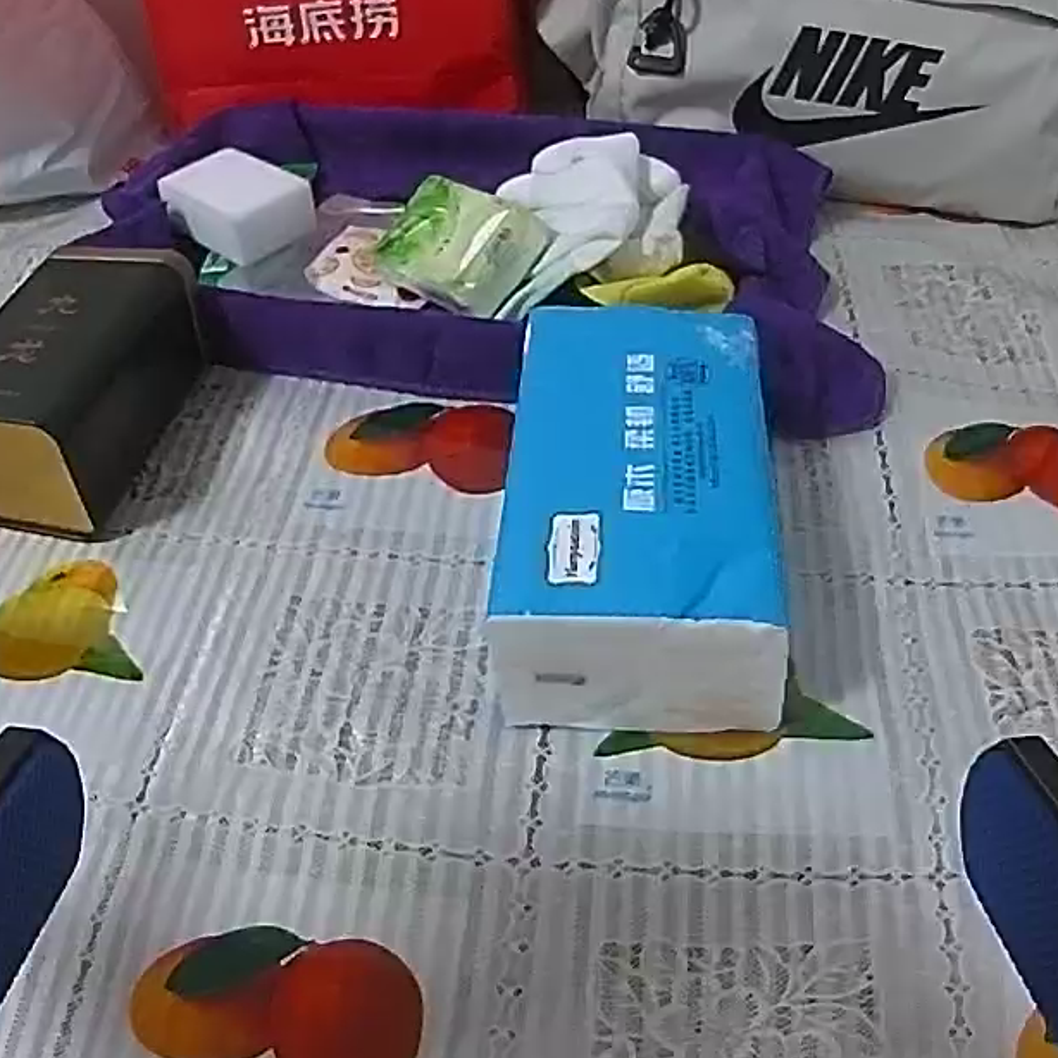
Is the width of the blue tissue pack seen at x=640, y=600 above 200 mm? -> no
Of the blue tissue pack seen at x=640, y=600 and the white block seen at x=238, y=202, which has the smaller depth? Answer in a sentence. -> Comparing how far the blue tissue pack seen at x=640, y=600 and the white block seen at x=238, y=202 are from the camera, the nearer is the blue tissue pack.
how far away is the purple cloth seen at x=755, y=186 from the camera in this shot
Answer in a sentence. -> The purple cloth seen at x=755, y=186 sits 53 cm from the camera.
